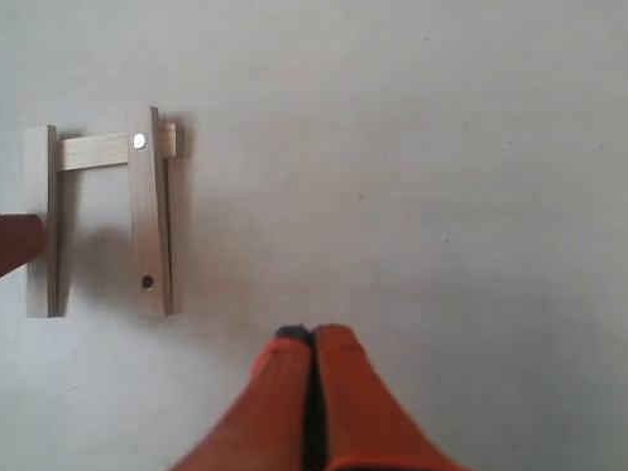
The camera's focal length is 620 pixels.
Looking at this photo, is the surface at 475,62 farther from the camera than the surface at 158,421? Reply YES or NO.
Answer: NO
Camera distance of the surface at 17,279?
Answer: 371 millimeters
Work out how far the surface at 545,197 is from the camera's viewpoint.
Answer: 248 millimeters
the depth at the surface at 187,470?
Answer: 72 millimeters
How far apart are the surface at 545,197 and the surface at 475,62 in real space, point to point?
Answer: 65 millimeters
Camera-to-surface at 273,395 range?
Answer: 90 millimeters
